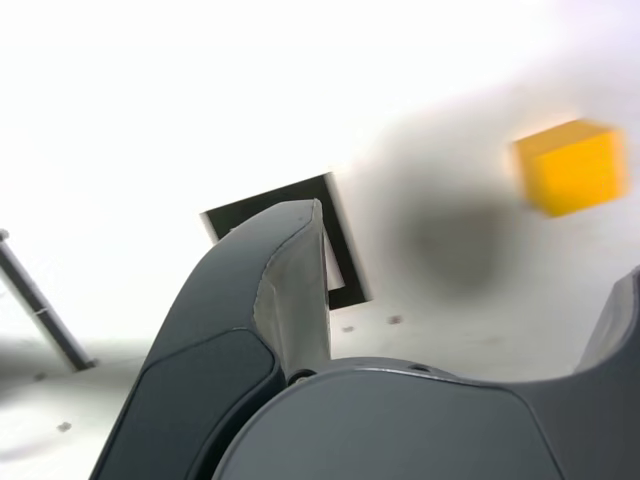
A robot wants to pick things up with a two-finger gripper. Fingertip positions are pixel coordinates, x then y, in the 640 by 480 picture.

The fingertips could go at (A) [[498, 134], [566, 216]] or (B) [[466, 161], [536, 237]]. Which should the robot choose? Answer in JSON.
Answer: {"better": "A", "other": "slips"}

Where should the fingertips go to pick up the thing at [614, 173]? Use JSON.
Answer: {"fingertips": [[490, 136], [630, 169]]}

